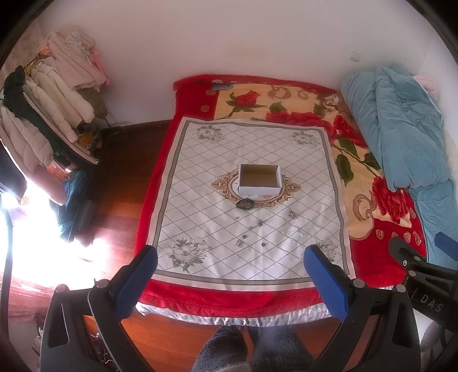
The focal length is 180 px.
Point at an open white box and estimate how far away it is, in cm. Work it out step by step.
Location: (259, 179)
Opposite edges: (259, 196), (261, 164)
Span in the image = √((261 − 259)² + (196 − 164)²) = 32 px
Actual span ≈ 14.5 cm
Depth = focal length × actual span ÷ span in the image = 180 × 14.5 ÷ 32 = 81.6 cm
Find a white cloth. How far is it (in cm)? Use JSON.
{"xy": [200, 177], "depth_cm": 80.3}
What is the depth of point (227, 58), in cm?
101.5
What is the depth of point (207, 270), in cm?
60.9
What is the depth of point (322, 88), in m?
1.10
